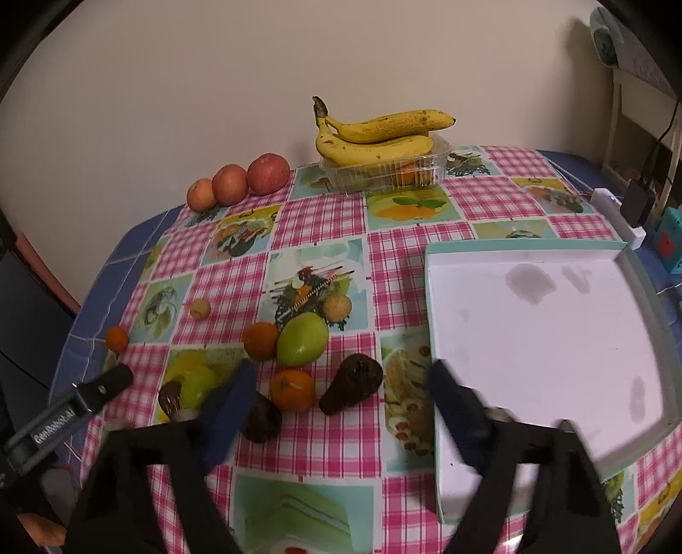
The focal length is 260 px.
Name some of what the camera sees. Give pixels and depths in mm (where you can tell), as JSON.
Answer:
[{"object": "green mango", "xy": [303, 339], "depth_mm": 200}, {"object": "empty white tray", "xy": [434, 324]}]

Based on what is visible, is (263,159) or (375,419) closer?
(375,419)

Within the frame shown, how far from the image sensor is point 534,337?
0.180 m

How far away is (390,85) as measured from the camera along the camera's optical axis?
0.347 metres

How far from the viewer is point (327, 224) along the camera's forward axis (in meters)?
0.324

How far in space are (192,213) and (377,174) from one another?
403mm

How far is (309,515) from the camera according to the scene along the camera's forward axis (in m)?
0.141

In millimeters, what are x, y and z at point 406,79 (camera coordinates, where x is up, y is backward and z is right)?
(374, -335, 117)

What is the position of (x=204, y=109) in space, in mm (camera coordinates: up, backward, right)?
(368, -378, -272)

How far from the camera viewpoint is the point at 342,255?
0.290m

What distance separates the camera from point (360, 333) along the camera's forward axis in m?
0.229

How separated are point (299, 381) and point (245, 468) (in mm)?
95

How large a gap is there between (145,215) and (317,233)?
0.580m

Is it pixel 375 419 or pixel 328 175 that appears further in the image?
pixel 328 175

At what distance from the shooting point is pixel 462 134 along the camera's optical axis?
1.298 feet

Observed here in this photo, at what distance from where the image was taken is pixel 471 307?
21.3cm

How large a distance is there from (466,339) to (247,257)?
0.274 m
